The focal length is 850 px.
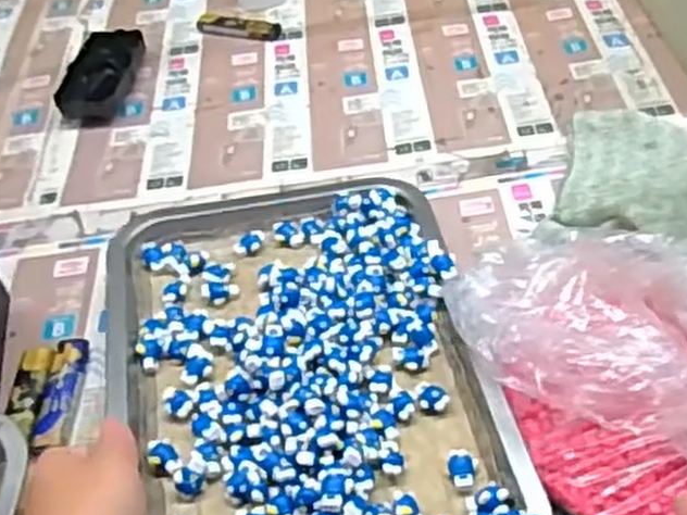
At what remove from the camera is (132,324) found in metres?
0.53

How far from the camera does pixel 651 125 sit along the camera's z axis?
0.60 m

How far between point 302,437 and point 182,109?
38.7 centimetres

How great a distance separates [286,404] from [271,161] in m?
0.26

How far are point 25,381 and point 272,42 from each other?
0.40 meters

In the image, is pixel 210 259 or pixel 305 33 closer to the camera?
pixel 210 259

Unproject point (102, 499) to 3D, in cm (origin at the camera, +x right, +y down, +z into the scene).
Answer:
(-10.3, 10.6, 38.0)

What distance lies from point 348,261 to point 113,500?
0.741ft

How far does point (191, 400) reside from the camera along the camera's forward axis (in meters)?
0.49

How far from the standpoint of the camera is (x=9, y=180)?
0.71 metres

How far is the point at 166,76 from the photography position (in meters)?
0.78

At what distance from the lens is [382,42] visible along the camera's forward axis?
77.4 centimetres

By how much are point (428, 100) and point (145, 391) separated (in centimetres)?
33.8

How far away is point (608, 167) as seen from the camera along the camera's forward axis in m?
0.59

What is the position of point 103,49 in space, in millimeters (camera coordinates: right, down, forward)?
(-210, -184, 785)

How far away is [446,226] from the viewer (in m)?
0.59

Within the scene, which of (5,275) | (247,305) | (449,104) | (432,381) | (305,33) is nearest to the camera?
(432,381)

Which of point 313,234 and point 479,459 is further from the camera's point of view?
point 313,234

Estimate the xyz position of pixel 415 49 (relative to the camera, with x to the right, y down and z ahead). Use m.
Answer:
(0.066, -0.186, 0.759)

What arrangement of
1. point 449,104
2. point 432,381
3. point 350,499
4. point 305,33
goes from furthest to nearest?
point 305,33 > point 449,104 > point 432,381 > point 350,499

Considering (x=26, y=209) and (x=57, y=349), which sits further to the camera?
(x=26, y=209)

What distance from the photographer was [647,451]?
40.9 centimetres
